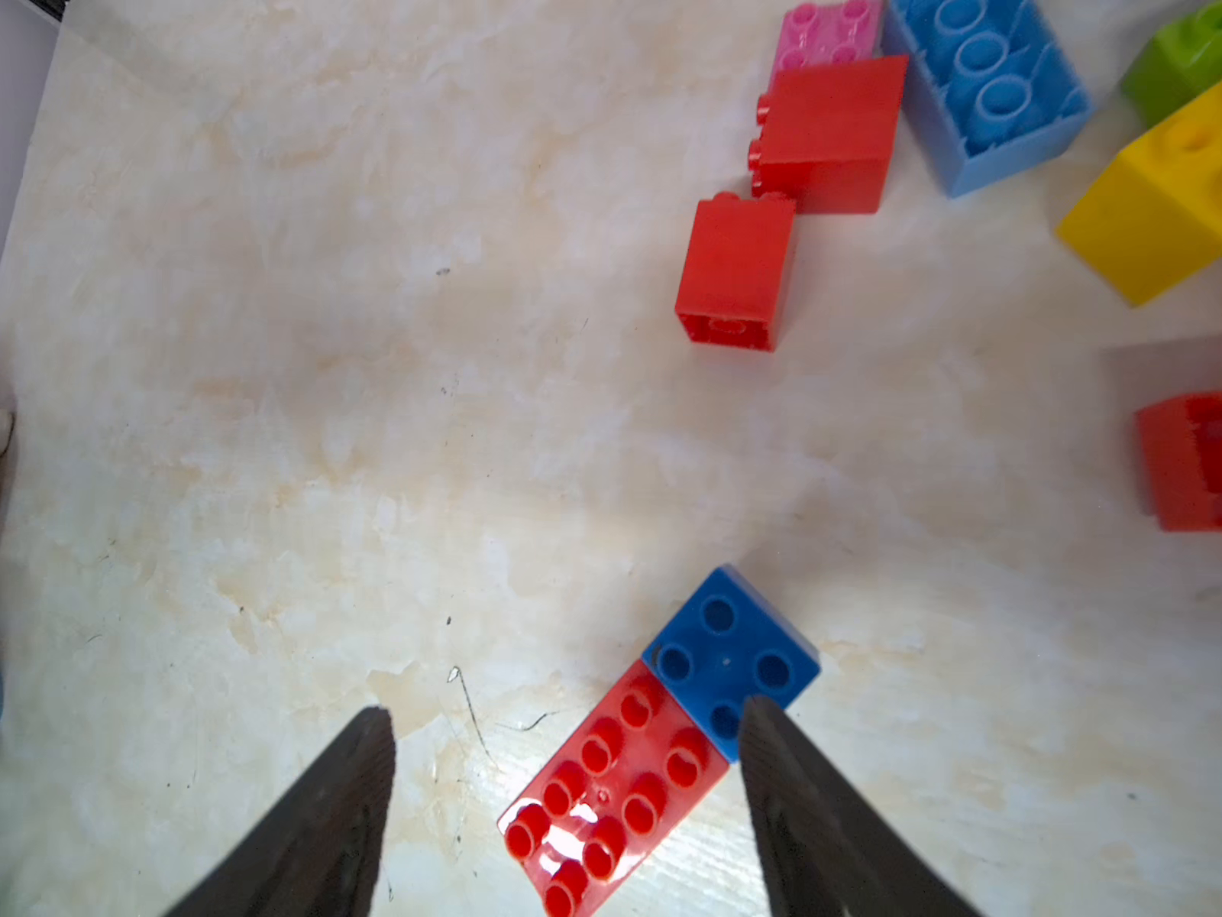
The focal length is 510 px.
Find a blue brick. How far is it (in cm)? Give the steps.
Pixel: (725, 654)
Endpoints: (683, 708), (777, 612)
Apparent size = √((777 − 683)² + (708 − 612)²) = 134 px
True size ≈ 3.3 cm
Depth = focal length × true size / apparent size = 510 × 3.3 / 134 = 12.6 cm
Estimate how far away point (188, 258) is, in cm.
35.8
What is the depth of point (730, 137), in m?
0.210
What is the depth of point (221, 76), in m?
0.375
